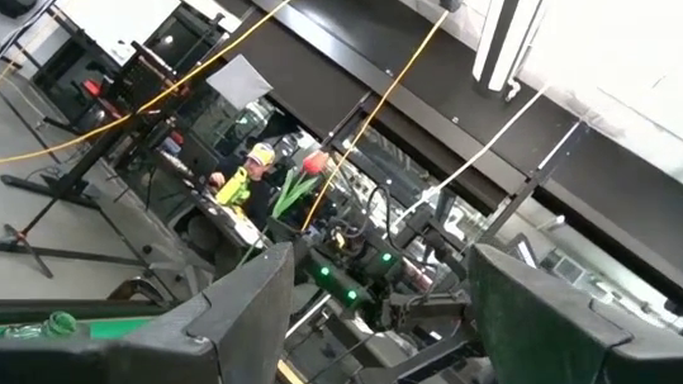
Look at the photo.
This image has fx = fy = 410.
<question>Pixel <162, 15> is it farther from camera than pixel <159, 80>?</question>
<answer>yes</answer>
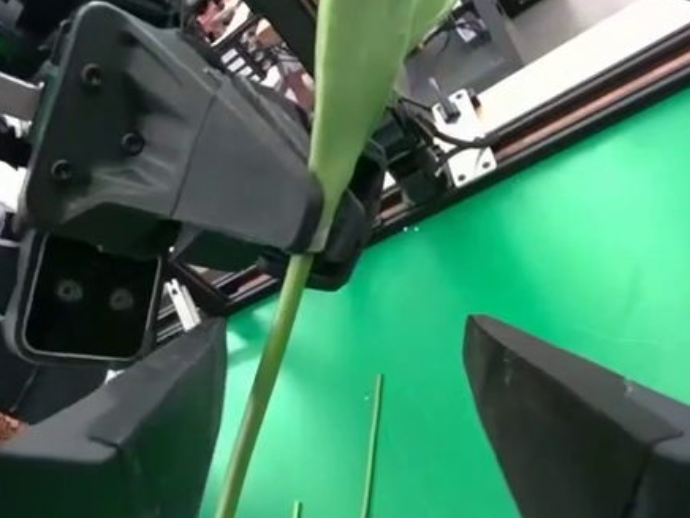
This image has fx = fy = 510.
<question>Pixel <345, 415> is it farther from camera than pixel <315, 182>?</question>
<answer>yes</answer>
